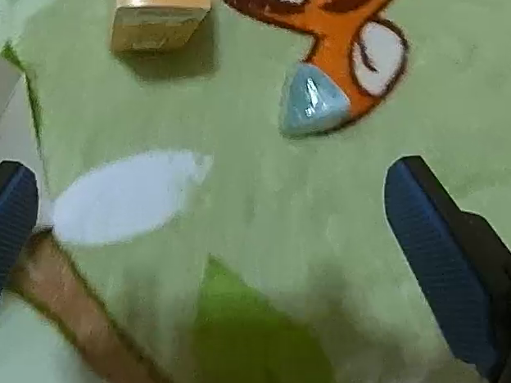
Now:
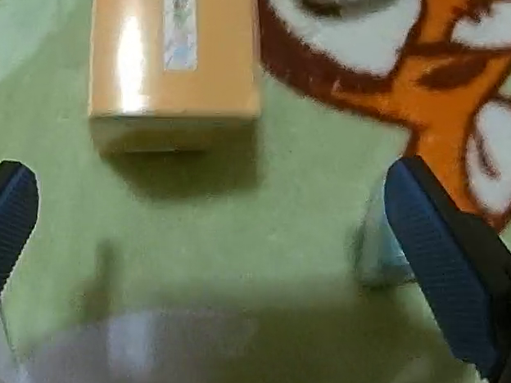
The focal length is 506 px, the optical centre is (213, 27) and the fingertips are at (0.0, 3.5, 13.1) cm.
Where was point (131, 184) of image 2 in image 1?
[133, 70]
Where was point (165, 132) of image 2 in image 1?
[158, 24]
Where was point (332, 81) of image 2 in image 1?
[264, 6]
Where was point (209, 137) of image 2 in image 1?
[184, 31]
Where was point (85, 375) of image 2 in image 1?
[99, 204]
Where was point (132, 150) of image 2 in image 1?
[135, 46]
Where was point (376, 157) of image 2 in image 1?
[290, 53]
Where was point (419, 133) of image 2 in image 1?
[320, 39]
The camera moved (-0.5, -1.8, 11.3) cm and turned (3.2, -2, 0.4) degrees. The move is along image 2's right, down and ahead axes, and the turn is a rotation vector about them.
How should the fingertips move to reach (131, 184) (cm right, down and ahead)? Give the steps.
Same point in image 1: (133, 70)
Lens distortion: too large to triangulate
Depth by eye ~ 18.9 cm
Right of the camera ~ -3.2 cm
Down from the camera ~ 6.1 cm
From the fingertips = (right, down, depth) - fingertips = (-3.2, 6.1, 18.9) - (0.0, 3.5, 13.1) = (-3.2, 2.6, 5.8) cm
Between the fingers? no
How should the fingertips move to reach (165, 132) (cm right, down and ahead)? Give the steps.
Same point in image 1: (158, 24)
Lens distortion: small
Corrected for the turn = (158, 24) rotated by (-3.2, 2, -0.4) degrees = (176, 53)
Parallax in y = 53 - 132 = -79 px
Pixels from centre = 53 - 27 = 26 px
Depth = (focal length * move down - pixels from centre * move ahead) / parallax = (506 * (-1.8) - 26 * 11.3) / (-79) = (-910.8 - 293.8) / (-79) = -1204.6 / (-79) = 15.2 cm
Right of the camera = (x - centre x) * depth / focal length = (165 - 213) * 15.2 / 506 = -1.4 cm
Down from the camera = (y - centre y) * depth / focal length = (132 - 27) * 15.2 / 506 = 3.2 cm
From the fingertips = (right, down, depth) - fingertips = (-1.4, 3.2, 15.2) - (0.0, 3.5, 13.1) = (-1.4, -0.3, 2.1) cm
Between the fingers? no
